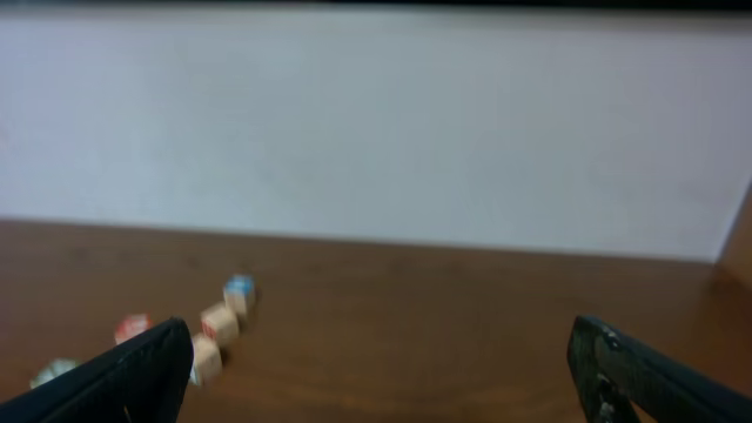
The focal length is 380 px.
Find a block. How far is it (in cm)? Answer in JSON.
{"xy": [239, 288], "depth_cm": 49.2}
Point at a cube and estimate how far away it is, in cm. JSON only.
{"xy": [207, 358], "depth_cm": 39.1}
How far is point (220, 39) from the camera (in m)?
0.57
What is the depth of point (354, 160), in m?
0.63
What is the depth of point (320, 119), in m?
0.61
